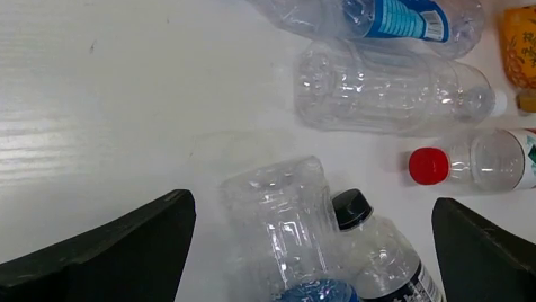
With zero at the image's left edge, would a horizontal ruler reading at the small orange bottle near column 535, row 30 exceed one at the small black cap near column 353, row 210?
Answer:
yes
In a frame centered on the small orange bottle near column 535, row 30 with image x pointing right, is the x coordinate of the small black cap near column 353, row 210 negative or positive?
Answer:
negative
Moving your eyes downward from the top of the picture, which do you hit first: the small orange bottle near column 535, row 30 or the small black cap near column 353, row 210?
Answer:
the small orange bottle
